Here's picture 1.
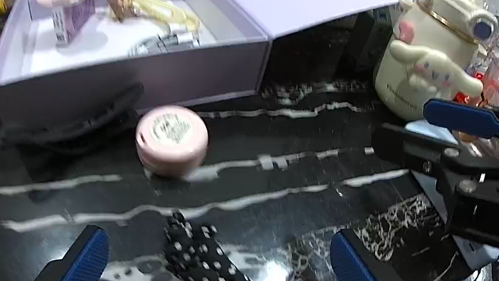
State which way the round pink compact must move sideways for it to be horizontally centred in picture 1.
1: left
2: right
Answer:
2
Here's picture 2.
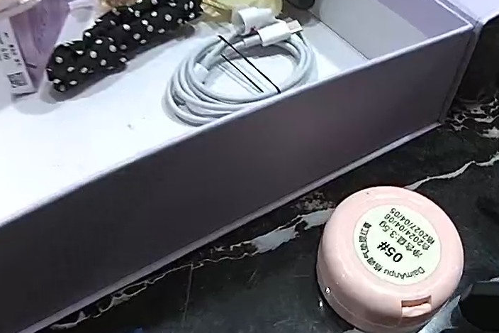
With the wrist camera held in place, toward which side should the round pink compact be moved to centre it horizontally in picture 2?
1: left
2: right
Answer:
1
